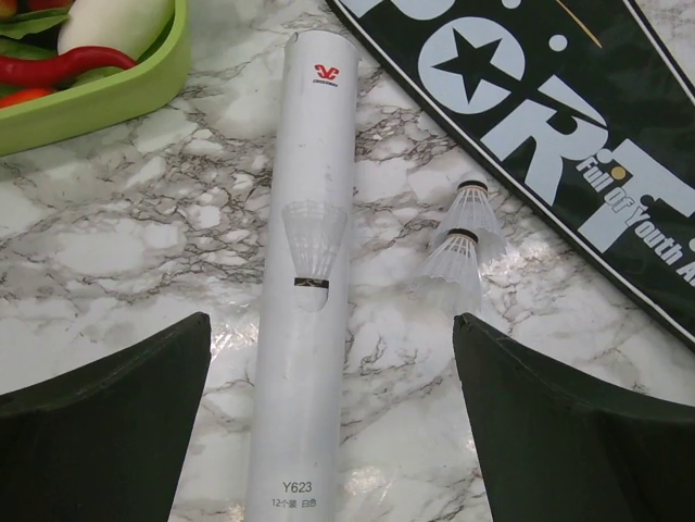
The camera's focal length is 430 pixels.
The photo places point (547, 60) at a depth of 397 millimetres.
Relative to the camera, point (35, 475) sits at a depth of 66 millimetres.
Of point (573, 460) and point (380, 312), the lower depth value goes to point (573, 460).
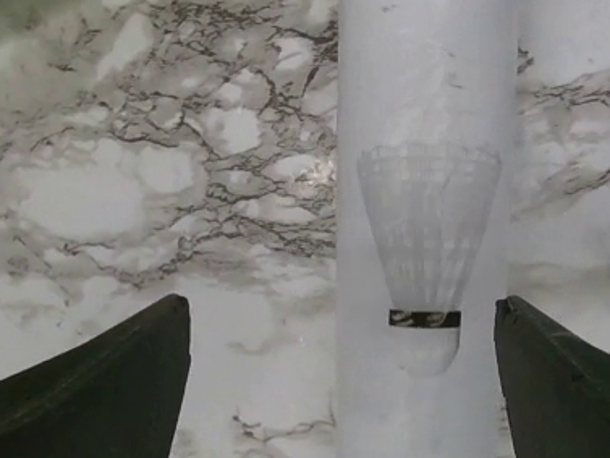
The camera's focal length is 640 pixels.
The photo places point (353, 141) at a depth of 225 millimetres.
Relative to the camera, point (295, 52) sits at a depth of 289 millimetres.
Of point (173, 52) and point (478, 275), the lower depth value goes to point (478, 275).
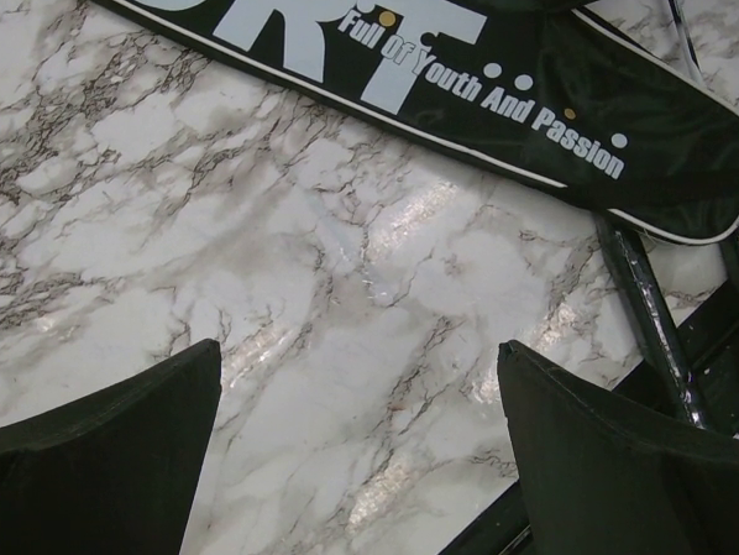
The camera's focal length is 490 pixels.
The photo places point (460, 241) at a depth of 349 millimetres.
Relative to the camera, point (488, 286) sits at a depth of 345 millimetres.
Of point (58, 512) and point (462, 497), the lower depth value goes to point (58, 512).
